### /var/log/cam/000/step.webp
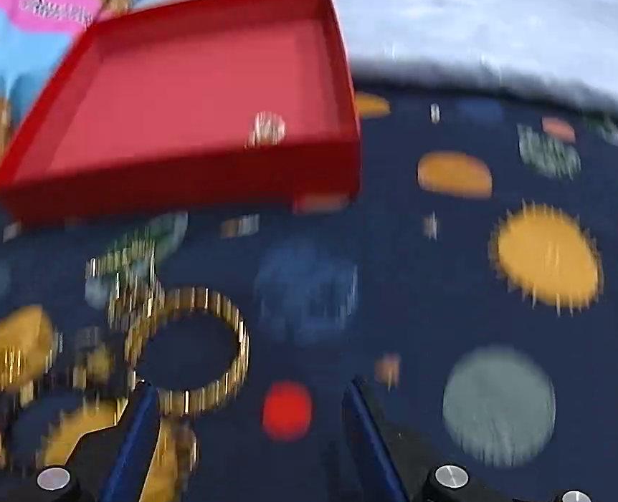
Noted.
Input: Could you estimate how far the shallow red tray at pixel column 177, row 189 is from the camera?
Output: It's 25.1 cm away.
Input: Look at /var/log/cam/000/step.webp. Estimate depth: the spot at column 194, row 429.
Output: 16.4 cm from the camera.
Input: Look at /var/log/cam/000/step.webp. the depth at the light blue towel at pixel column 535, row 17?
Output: Looks like 49.5 cm.
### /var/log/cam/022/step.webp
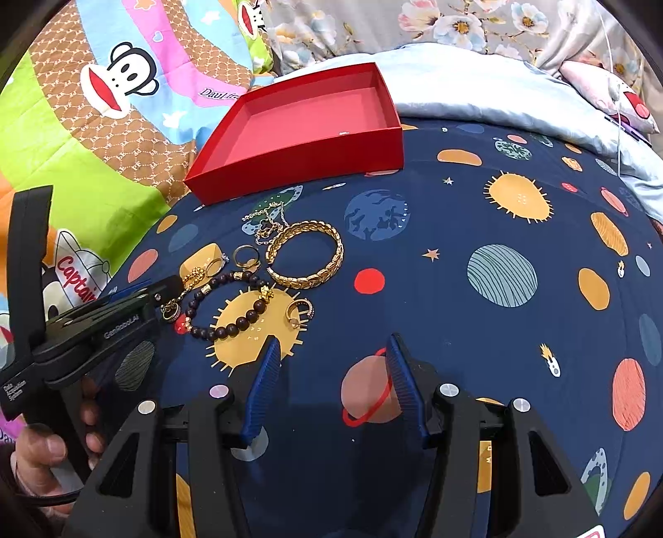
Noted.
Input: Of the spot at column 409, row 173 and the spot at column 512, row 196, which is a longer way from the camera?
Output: Looks like the spot at column 409, row 173.
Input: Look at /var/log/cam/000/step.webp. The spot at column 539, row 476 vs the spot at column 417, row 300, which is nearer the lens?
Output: It looks like the spot at column 539, row 476 is nearer.
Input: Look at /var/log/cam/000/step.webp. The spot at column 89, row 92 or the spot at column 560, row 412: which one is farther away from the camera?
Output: The spot at column 89, row 92 is the more distant one.
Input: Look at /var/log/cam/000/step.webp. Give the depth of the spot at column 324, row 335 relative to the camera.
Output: The spot at column 324, row 335 sits about 19.3 cm away.
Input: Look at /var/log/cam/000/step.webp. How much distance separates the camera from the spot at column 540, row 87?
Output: 34.2 cm from the camera.
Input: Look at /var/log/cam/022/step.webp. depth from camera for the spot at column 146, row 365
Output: It's roughly 14.9 cm from the lens.
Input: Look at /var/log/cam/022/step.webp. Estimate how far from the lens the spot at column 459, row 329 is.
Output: It's about 12.5 cm away.
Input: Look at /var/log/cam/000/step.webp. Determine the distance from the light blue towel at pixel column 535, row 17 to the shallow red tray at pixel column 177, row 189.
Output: I'd say 54.8 cm.
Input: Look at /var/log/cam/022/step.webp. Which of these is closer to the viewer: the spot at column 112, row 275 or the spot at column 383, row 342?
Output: It's the spot at column 383, row 342.
